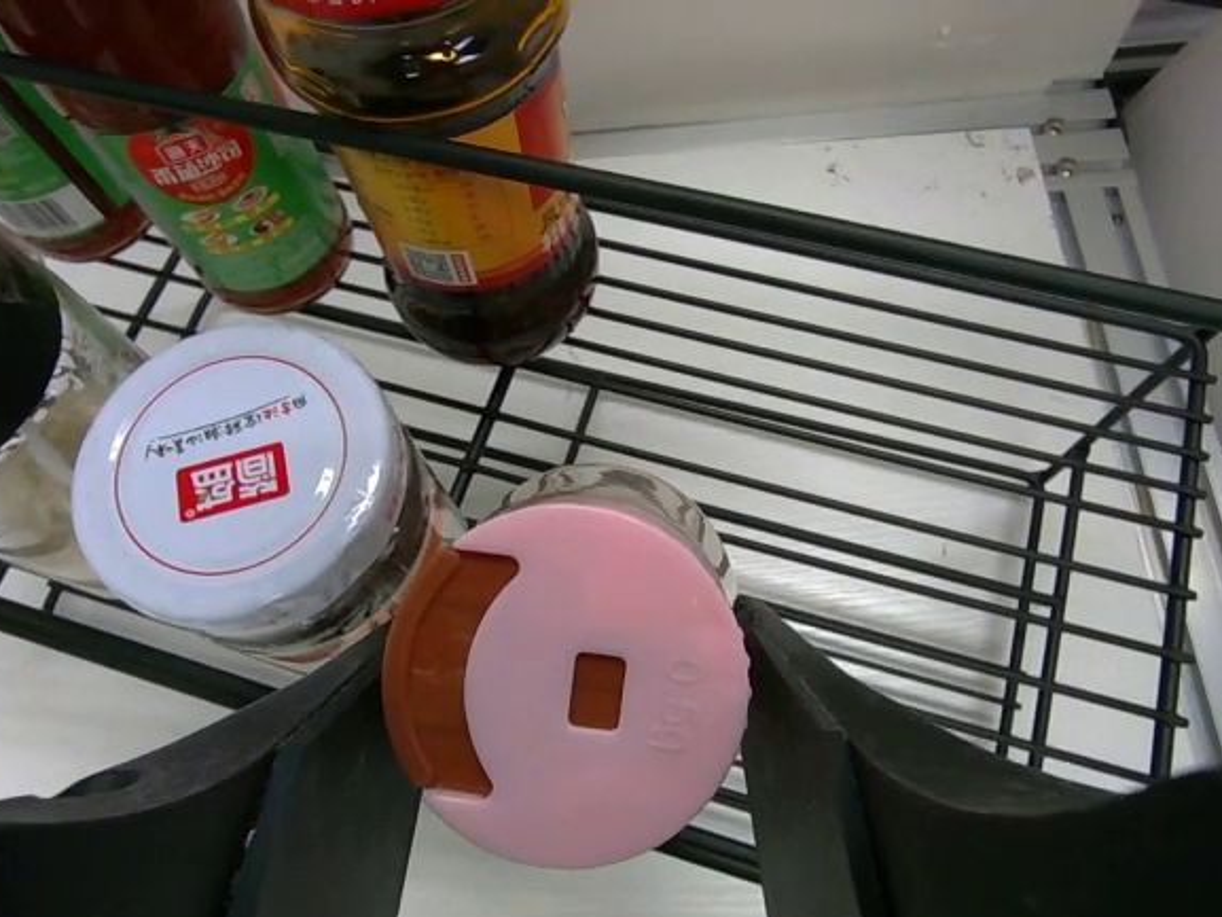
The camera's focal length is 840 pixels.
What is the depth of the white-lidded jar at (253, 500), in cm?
14.9
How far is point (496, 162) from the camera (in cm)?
16.7
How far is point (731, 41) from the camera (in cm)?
44.7
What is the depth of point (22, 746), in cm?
37.6
